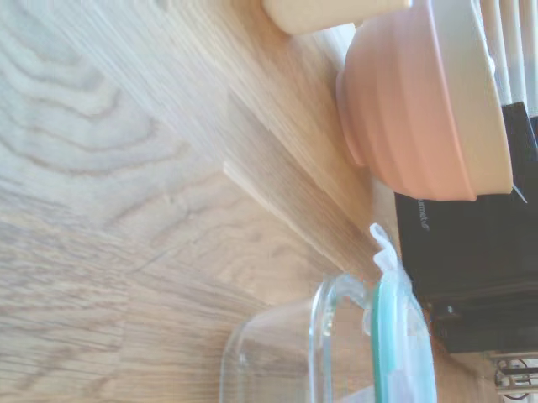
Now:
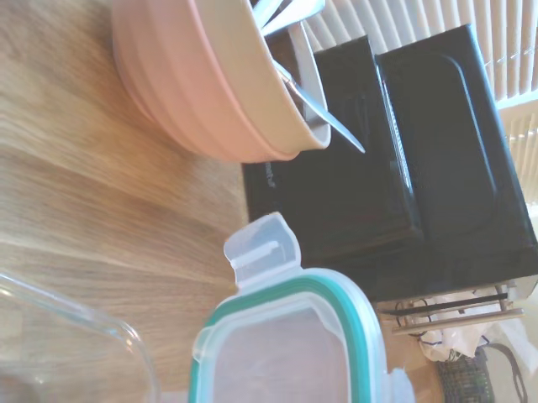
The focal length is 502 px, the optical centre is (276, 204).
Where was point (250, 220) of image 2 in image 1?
[402, 256]
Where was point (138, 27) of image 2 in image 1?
[380, 82]
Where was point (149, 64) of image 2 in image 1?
[383, 111]
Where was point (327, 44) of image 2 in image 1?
hidden
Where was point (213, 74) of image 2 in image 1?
[444, 122]
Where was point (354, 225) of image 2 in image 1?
[508, 270]
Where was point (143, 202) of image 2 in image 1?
[352, 224]
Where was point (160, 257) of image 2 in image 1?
[362, 272]
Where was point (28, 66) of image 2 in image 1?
[303, 107]
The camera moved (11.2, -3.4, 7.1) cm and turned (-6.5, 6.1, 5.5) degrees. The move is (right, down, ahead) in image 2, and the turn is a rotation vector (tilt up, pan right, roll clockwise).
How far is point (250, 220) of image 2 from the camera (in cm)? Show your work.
Match in image 1: (402, 256)
Lens distortion: small
With the camera's turn undone = (402, 256) rotated by (6.5, -6.1, -5.5) degrees = (348, 189)
Disparity in x = 348 - 250 = 98 px
Pixels from centre = 348 - 276 = 72 px
Depth = (focal length * move right - pixels from centre * move ahead) / disparity = (502 * 11.2 - 72 * 7.1) / 98 = (5622.4 - 511.2) / 98 = 5111.2 / 98 = 52.2 cm
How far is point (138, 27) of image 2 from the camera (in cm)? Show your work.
Match in image 1: (380, 82)
Lens distortion: small
With the camera's turn undone = (380, 82) rotated by (6.5, -6.1, -5.5) degrees = (313, 15)
Disparity in x = 313 - 138 = 175 px
Pixels from centre = 313 - 276 = 37 px
Depth = (focal length * move right - pixels from centre * move ahead) / disparity = (502 * 11.2 - 37 * 7.1) / 175 = (5622.4 - 262.7) / 175 = 5359.7 / 175 = 30.6 cm
